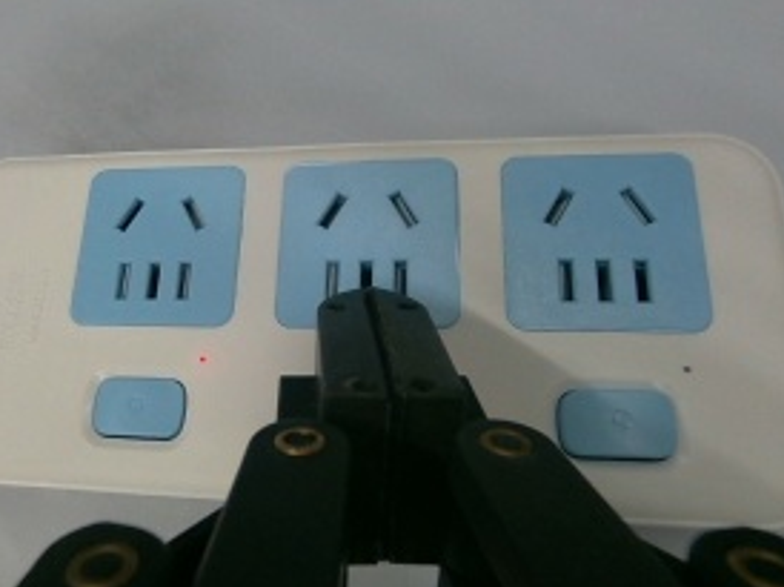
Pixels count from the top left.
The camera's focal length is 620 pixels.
**If the blue push button @ column 616, row 425 were pushed directly toward the centre of the photo, which way would it move in the image, left or right?
a) left
b) right**
a

**With pixel rows counted downward from the top edge, which has the smaller row number, the blue push button @ column 616, row 425 or the power strip?
a) the power strip
b) the blue push button**
a

**Suppose a fan blew on the power strip from the side that faces away from the centre of the picture. Which way would it get pushed, left or right?
a) left
b) right**
a

**Which image half, right or left, should the arm drop a lid in so it shares a side with the blue push button @ column 616, row 425?
a) left
b) right**
b

